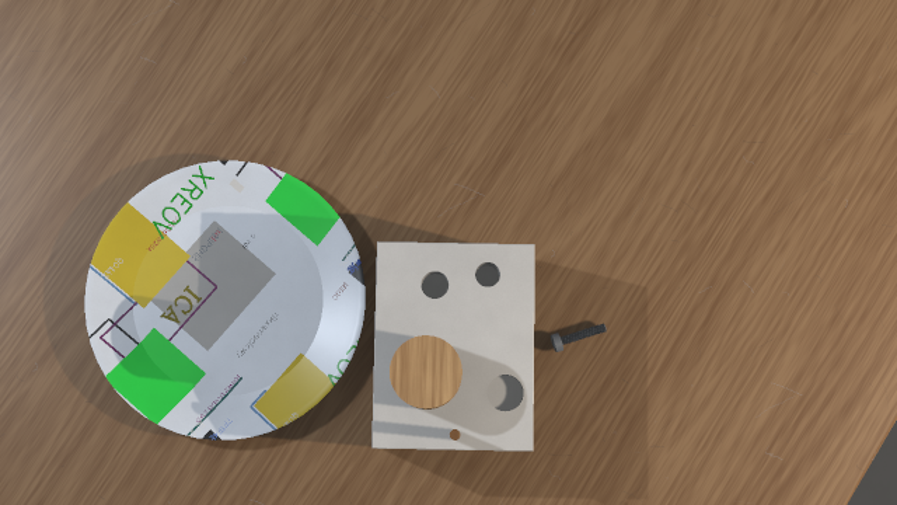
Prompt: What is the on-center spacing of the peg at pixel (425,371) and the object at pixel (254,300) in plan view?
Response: 0.136 m.

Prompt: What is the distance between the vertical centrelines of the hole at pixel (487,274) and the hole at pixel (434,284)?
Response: 0.032 m.

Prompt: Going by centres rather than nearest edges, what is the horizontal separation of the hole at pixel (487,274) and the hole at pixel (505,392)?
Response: 0.070 m.

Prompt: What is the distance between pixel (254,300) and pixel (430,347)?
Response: 0.146 m.

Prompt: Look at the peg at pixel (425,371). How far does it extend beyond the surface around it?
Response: 0.030 m.

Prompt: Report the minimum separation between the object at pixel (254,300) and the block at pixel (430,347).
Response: 0.009 m.

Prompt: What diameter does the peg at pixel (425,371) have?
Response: 0.041 m.

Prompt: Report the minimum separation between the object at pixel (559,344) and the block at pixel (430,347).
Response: 0.014 m.

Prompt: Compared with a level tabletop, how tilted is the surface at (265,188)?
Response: 21 deg.

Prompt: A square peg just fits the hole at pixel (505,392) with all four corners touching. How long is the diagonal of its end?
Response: 0.021 m.

